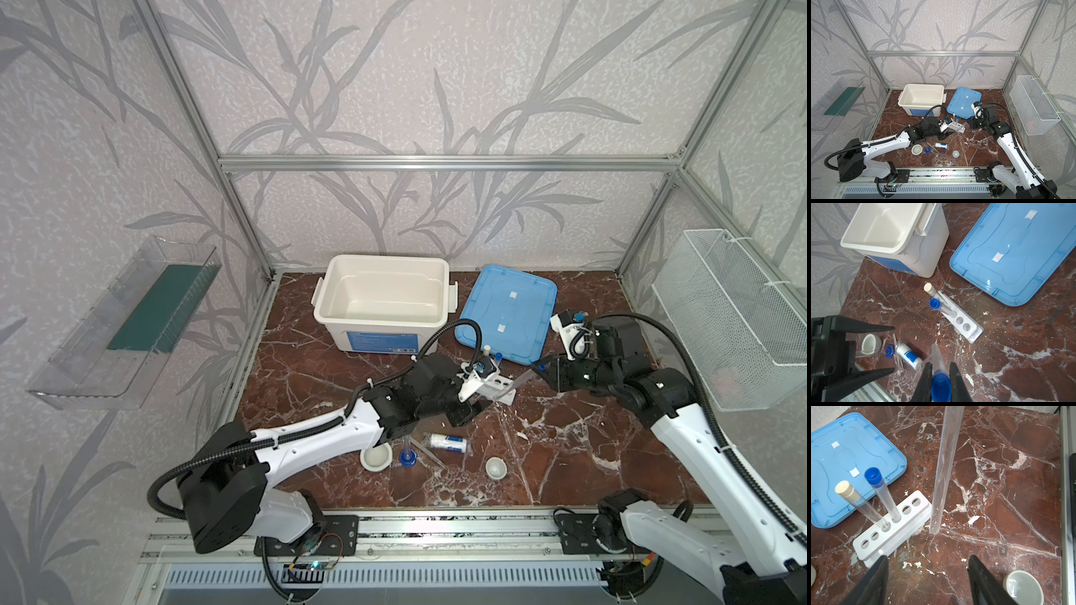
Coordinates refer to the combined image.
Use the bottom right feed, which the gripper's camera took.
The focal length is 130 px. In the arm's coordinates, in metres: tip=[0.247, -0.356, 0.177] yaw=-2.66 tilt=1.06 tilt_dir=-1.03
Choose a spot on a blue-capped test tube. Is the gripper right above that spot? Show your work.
Blue-capped test tube: at (946, 460)
Going straight down, the gripper lands at: (936, 576)
Offset right in the picture: about 0.020 m
Offset up in the picture: about 0.079 m
Picture right, in the arm's axes = (cos(yaw), sin(yaw)) = (cos(-2.66), sin(-2.66)) = (-0.886, -0.463)
Picture up, in the arm's axes = (-sin(yaw), cos(yaw)) = (0.463, -0.886)
Move = offset right * picture right + offset up * picture up = 0.020 * (-0.886, -0.463) + 0.079 * (0.463, -0.886) = (0.019, -0.079) m
Target = tip + move = (0.247, -0.356) + (0.019, -0.079) = (0.266, -0.435) m
Length of the move = sqrt(0.019^2 + (-0.079)^2) = 0.081 m
Lined up (within 0.02 m)? 0.081 >= 0.02, so no
